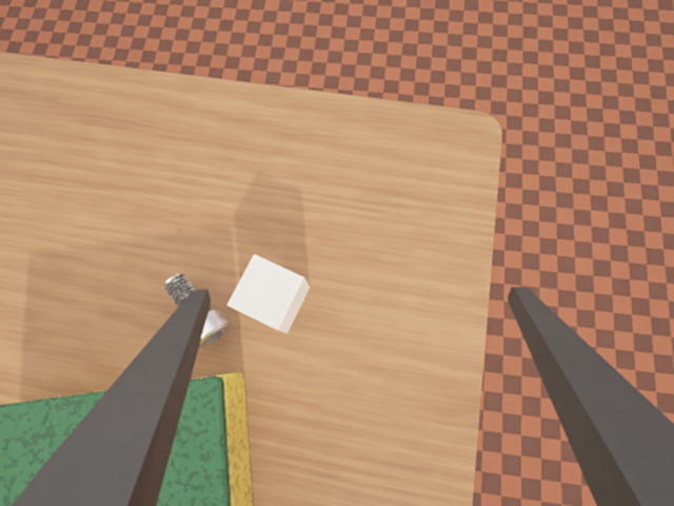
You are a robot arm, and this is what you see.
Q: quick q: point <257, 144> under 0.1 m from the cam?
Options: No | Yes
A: No
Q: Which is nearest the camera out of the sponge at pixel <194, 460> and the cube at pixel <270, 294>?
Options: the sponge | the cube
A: the sponge
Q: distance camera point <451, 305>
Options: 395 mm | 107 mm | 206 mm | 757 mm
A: 206 mm
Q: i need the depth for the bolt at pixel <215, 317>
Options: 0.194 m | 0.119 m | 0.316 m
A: 0.194 m
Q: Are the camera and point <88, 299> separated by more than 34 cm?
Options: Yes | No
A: No
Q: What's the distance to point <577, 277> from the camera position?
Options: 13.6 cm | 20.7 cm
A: 20.7 cm
